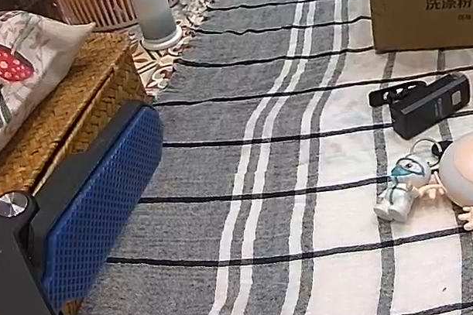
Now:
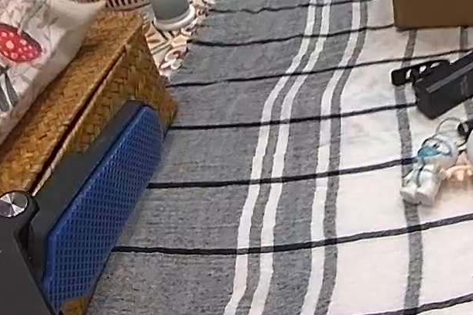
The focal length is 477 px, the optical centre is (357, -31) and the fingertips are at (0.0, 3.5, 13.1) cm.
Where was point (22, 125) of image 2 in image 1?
[15, 141]
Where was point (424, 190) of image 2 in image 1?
[396, 208]
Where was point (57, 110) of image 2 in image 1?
[48, 127]
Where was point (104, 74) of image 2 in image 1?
[92, 94]
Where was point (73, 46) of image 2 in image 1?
[64, 67]
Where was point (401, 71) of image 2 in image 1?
[378, 93]
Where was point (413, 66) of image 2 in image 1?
[390, 88]
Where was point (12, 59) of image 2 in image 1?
[6, 78]
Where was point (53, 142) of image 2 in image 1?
[45, 157]
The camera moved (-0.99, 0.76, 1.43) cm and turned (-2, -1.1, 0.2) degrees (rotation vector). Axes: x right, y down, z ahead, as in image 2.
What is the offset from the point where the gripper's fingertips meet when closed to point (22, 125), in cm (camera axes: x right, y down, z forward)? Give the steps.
Match in image 1: (15, 141)
Lens distortion: too large to triangulate
Estimated depth ≈ 23.3 cm
Right of the camera ≈ -21.0 cm
Down from the camera ≈ 9.8 cm
From the fingertips = (right, down, depth) − fingertips = (-21.0, 9.8, 23.3) − (0.0, 3.5, 13.1) = (-21.0, 6.3, 10.2) cm
Between the fingers? no
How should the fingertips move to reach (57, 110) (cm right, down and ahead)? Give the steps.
Match in image 1: (48, 127)
Lens distortion: too large to triangulate
Estimated depth ≈ 24.7 cm
Right of the camera ≈ -18.9 cm
Down from the camera ≈ 8.9 cm
From the fingertips = (right, down, depth) − fingertips = (-18.9, 8.9, 24.7) − (0.0, 3.5, 13.1) = (-18.9, 5.4, 11.6) cm
Between the fingers? no
